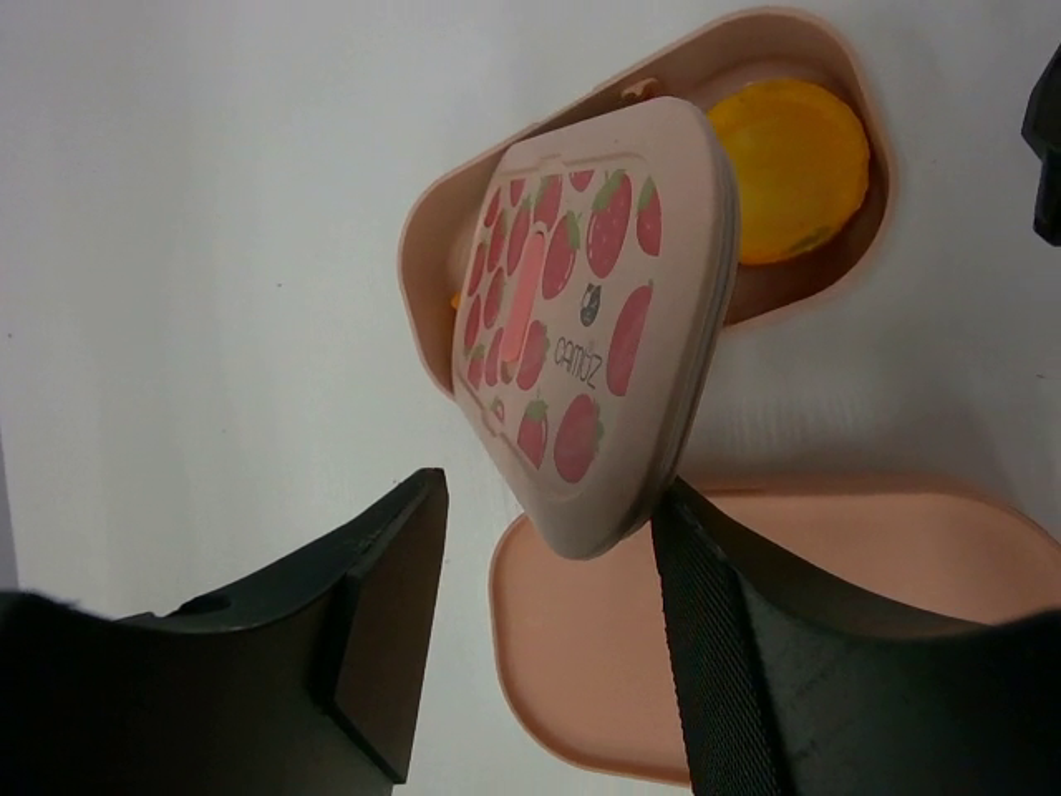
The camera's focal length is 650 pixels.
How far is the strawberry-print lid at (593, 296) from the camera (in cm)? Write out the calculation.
Physical size ≈ 9.7 cm
Endpoints: (537, 525), (642, 103)
Size in pixels = √((642 - 537)² + (525 - 103)²) = 435 px
Depth = focal length · physical size / size in pixels = 650 · 9.7 / 435 = 14.5 cm
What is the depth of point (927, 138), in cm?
22.4
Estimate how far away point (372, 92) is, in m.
0.334
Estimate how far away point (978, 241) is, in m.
0.219
